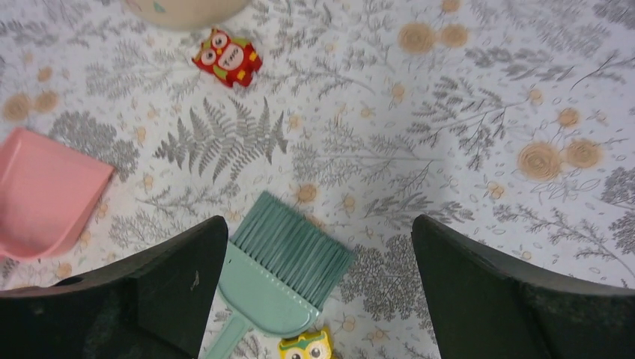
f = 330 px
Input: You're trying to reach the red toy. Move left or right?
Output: Left
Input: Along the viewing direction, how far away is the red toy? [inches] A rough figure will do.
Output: Roughly 14 inches
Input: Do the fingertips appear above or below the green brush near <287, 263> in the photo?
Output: Above
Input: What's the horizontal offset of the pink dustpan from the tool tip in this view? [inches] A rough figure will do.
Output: 12 inches left
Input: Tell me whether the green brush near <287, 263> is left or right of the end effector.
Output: Left
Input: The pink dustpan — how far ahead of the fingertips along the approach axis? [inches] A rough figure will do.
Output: Roughly 6 inches
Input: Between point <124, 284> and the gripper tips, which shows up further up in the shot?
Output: The gripper tips
